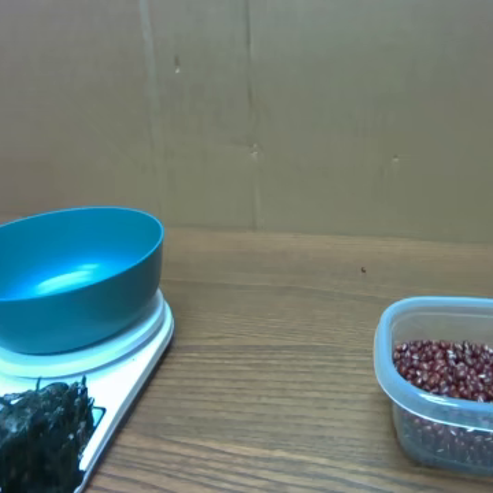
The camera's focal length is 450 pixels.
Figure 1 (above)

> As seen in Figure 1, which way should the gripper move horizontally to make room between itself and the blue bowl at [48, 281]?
right
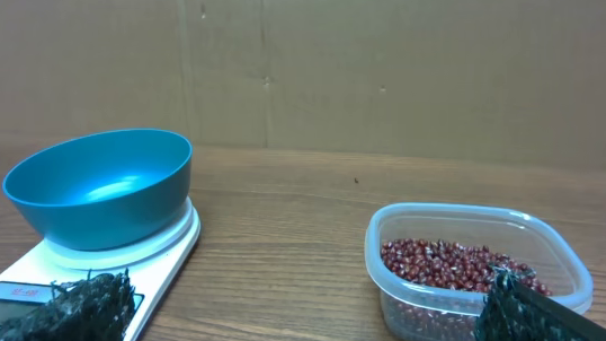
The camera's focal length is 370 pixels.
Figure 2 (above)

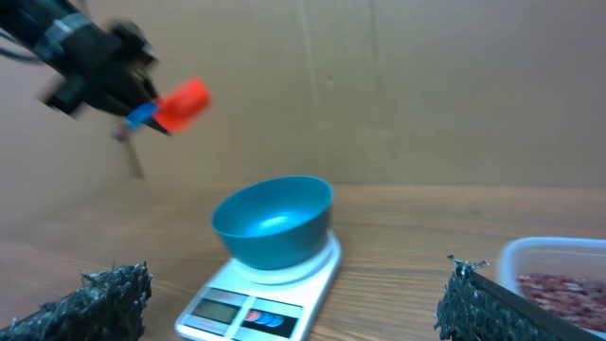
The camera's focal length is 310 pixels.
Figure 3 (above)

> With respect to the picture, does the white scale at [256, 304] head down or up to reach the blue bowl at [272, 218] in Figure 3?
up
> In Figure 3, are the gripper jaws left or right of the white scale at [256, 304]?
right
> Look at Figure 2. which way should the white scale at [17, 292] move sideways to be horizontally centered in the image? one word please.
right
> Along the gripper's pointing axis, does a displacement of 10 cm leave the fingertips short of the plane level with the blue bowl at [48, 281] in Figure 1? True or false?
True
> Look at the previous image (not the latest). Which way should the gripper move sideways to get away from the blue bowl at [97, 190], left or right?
right
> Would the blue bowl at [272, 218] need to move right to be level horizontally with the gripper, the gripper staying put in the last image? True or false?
True
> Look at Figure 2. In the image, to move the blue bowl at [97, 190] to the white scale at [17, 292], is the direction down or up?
down
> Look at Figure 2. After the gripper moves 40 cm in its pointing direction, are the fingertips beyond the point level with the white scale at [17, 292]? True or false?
True
